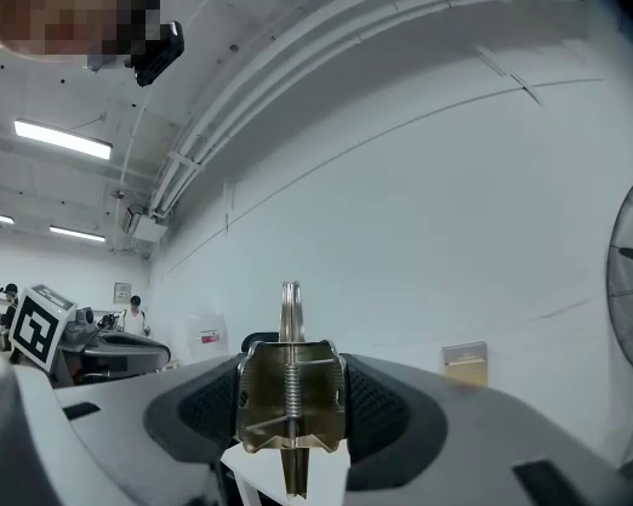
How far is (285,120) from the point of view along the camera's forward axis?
1494 mm

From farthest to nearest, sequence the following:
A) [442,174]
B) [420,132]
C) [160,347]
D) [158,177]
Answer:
1. [158,177]
2. [420,132]
3. [442,174]
4. [160,347]

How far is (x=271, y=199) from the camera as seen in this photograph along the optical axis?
1336 mm

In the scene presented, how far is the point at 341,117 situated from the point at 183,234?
8.345 feet

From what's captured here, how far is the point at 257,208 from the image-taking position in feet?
4.617

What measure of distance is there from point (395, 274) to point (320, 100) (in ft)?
4.856

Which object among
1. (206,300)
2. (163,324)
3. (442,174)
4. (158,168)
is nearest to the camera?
(442,174)

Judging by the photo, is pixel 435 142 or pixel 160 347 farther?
pixel 435 142

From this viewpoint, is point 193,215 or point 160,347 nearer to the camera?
point 160,347

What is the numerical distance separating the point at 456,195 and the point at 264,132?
1736mm

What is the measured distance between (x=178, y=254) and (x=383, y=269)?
2.810m

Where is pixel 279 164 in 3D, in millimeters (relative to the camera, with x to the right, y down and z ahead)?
(-281, -713, 1382)

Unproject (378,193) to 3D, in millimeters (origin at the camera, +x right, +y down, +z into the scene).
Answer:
(315, -299, 900)

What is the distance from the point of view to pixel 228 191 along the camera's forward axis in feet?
5.741

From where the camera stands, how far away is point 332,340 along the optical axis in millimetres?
859

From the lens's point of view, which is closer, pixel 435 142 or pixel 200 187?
pixel 435 142

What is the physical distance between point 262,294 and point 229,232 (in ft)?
2.452

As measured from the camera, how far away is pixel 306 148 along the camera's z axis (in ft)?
4.121

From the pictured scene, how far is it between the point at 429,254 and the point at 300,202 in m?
0.802

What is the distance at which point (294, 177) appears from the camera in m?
1.251

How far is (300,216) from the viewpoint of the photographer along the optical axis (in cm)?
114.8

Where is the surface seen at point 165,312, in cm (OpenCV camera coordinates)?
(-255.6, 98.4, 239.2)

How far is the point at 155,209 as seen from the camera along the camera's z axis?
1992mm
